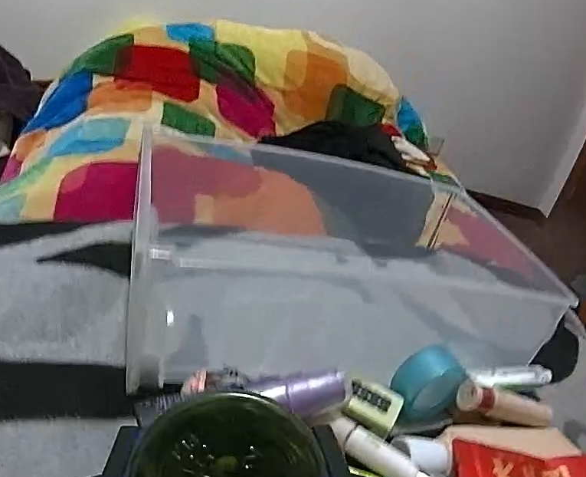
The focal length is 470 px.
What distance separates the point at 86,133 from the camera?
64.9cm

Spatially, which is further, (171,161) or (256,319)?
(171,161)

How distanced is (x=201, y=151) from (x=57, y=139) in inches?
18.96

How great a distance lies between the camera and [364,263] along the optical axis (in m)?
0.373

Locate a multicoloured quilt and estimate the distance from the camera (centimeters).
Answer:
(228, 87), 86.5 centimeters

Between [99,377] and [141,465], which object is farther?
[99,377]

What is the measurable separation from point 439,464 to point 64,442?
0.163 m

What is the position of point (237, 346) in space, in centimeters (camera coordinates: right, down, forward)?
(-2.4, 4.8, 20.5)

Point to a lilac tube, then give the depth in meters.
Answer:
(309,393), 0.183 meters

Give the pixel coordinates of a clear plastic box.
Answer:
(305, 278)

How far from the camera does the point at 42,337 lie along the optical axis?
0.672 feet

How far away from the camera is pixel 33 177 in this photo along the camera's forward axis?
1.691 feet

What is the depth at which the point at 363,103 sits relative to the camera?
100.1 cm

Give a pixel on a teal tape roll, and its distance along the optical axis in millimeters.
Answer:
[427,374], 219 millimeters

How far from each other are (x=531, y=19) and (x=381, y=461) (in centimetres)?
228.0

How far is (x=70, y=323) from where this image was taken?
219 mm

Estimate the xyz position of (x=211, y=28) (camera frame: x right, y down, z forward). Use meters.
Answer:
(-0.155, -0.450, 0.921)

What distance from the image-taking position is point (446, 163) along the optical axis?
2.238 metres

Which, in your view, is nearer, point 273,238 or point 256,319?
point 256,319

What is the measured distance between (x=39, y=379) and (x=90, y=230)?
143 millimetres

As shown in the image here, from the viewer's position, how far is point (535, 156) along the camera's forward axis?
7.532 feet
